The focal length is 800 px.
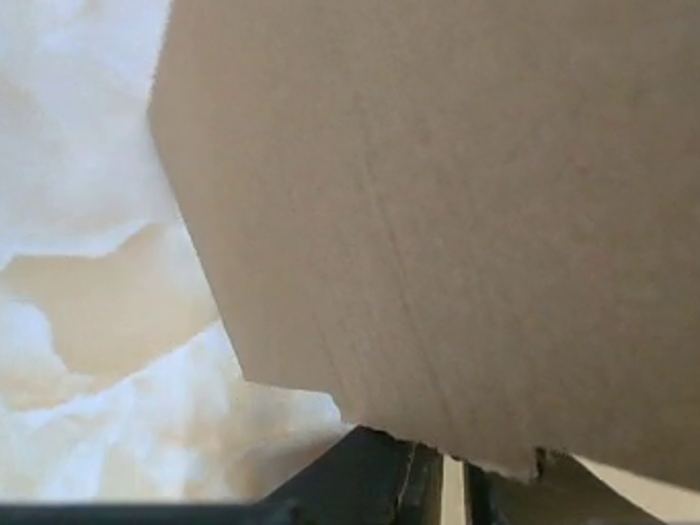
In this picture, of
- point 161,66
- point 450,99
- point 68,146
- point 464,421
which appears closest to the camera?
point 450,99

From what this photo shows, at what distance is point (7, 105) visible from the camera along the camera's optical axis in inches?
6.31

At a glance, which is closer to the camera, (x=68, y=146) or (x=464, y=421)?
(x=464, y=421)

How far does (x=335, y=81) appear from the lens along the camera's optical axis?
0.086 metres

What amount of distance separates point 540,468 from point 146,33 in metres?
0.125

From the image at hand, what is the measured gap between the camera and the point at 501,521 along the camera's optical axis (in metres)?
0.073

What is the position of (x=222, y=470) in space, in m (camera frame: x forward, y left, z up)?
(0.175, 0.027, -0.044)

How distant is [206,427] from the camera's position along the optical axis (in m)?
0.173

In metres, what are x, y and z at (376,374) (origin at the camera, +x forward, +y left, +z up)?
(0.106, -0.004, -0.015)

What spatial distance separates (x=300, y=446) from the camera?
0.592 ft

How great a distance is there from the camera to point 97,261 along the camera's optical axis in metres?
0.166

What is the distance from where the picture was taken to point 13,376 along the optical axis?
16.1cm

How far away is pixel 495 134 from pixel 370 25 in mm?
18

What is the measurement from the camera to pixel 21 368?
0.161m

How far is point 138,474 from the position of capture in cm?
16.9

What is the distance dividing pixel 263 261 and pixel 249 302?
0.020 meters

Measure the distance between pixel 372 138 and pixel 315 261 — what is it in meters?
0.031

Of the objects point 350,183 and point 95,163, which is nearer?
point 350,183

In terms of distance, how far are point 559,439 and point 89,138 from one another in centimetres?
12.2

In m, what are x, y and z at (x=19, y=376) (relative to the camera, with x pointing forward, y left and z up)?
(0.161, 0.063, -0.022)

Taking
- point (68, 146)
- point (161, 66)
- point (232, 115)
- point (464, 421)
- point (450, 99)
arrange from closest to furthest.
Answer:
point (450, 99) → point (464, 421) → point (232, 115) → point (161, 66) → point (68, 146)

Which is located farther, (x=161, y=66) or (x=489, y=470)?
(x=161, y=66)
